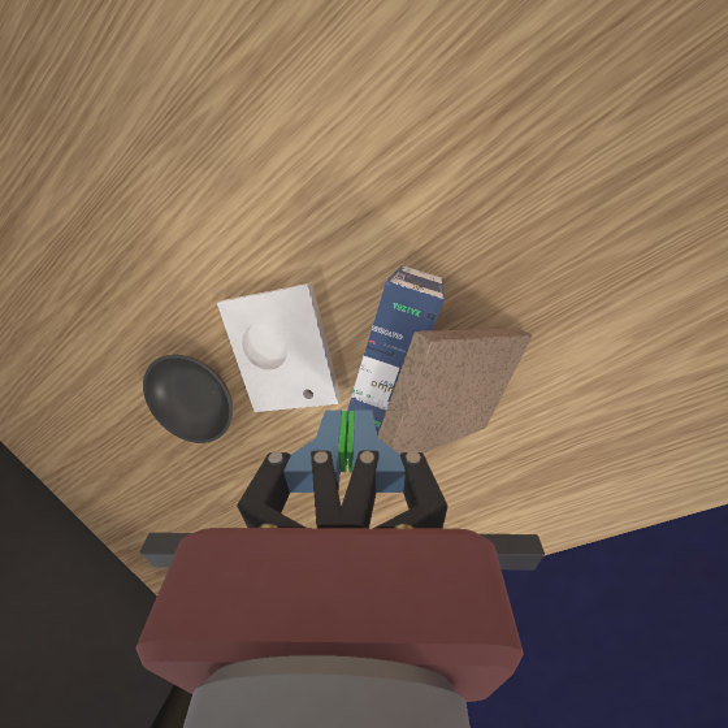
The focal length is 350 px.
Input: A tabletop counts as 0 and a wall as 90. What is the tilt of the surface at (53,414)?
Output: 0°
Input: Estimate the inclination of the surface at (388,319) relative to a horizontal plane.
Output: 0°
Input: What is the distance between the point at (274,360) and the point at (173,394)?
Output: 112 mm
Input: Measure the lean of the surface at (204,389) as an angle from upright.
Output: 90°
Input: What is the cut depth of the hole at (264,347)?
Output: 5 mm
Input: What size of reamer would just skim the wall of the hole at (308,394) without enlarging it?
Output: 9 mm
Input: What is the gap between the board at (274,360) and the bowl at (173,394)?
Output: 14 mm
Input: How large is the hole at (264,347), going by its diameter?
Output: 39 mm
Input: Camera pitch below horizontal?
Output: 66°
